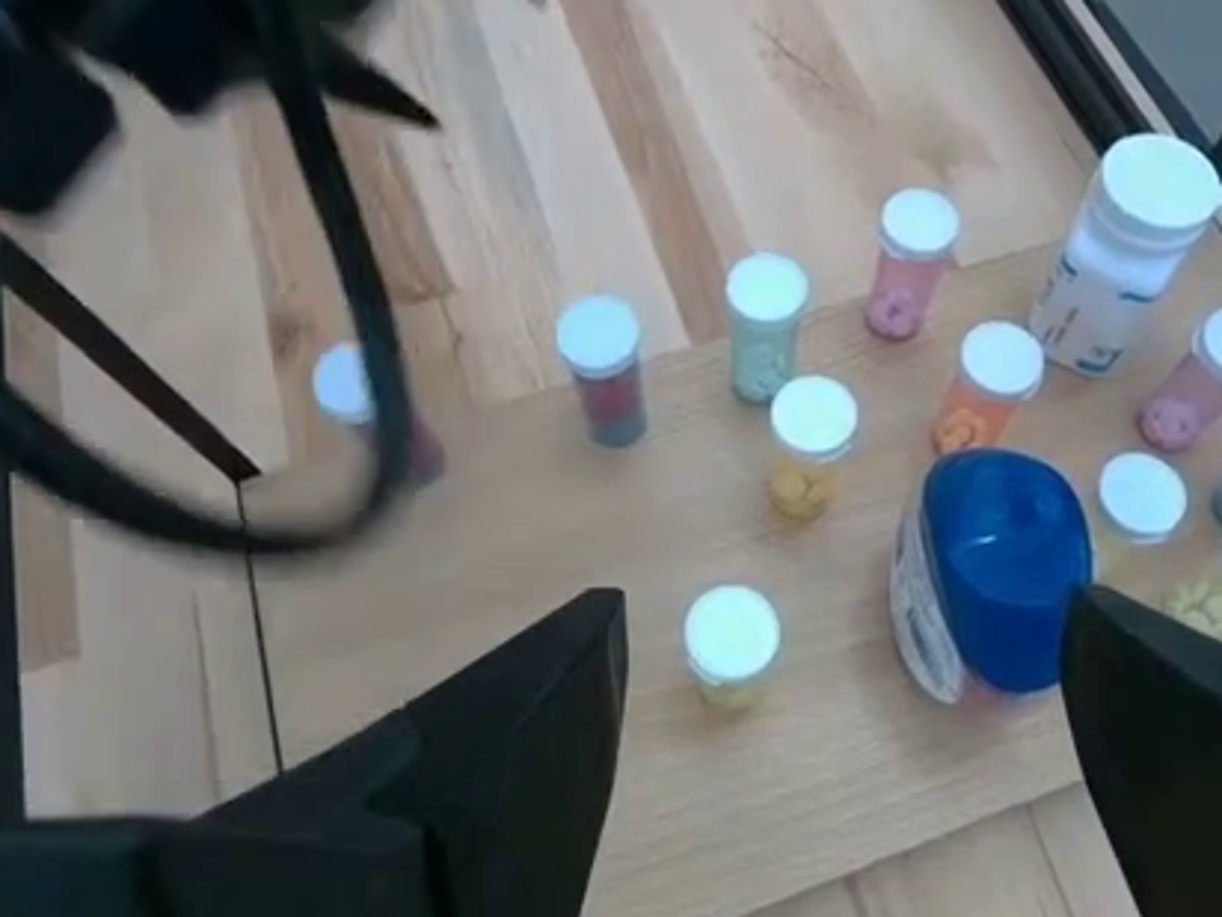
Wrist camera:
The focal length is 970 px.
> The wide white cap located at (817, 411) won't move. To reach it, does the slim vial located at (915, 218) go up or down in the image?
Down
> Is the wide white cap located at (817, 411) wider than 5 centimeters in width?
No
> In this wrist photo, which way must the wide white cap located at (817, 411) be shifted sideways to sit at the horizontal centre?
Left
